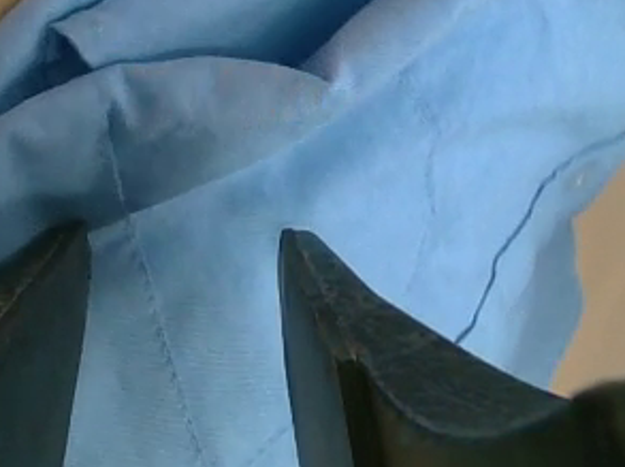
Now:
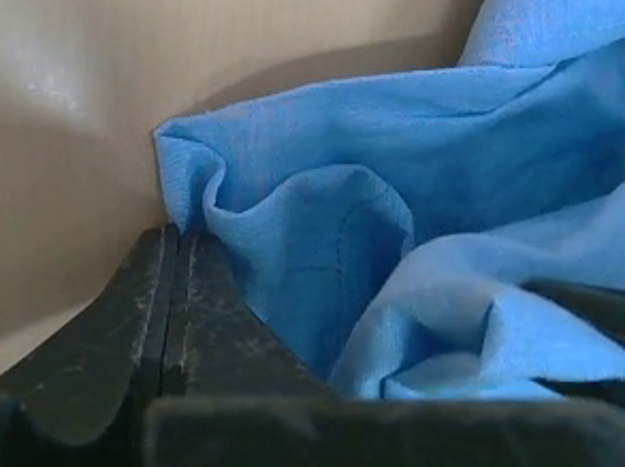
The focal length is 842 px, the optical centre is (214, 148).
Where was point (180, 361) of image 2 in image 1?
on the gripper
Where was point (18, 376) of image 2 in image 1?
on the gripper
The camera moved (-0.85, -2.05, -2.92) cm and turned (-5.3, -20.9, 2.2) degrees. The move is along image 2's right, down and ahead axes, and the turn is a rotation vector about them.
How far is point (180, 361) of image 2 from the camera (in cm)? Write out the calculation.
In image 1: it moves with the camera, so can't triangulate
Depth ≈ 8.7 cm
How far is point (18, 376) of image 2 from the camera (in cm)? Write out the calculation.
In image 1: it moves with the camera, so can't triangulate
Depth ≈ 8.4 cm
